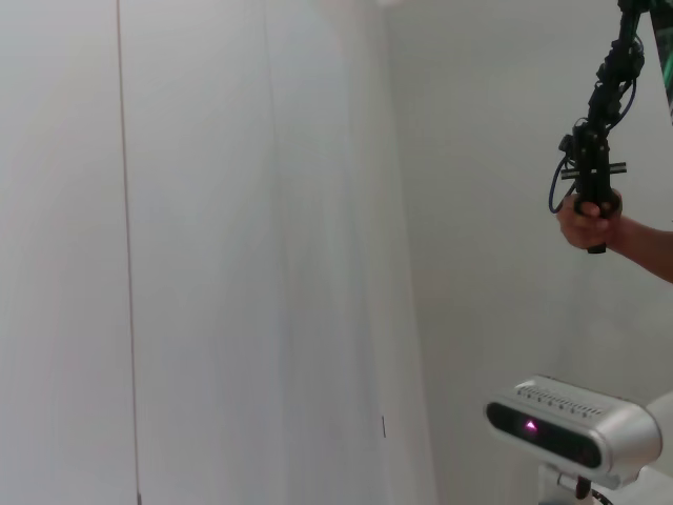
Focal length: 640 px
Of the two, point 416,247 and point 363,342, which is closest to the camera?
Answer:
Point 363,342 is in front.
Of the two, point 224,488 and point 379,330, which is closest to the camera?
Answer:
Point 224,488 is in front.
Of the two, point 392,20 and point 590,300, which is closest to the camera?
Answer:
Point 590,300 is in front.
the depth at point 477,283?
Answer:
Maybe 1.56 m.
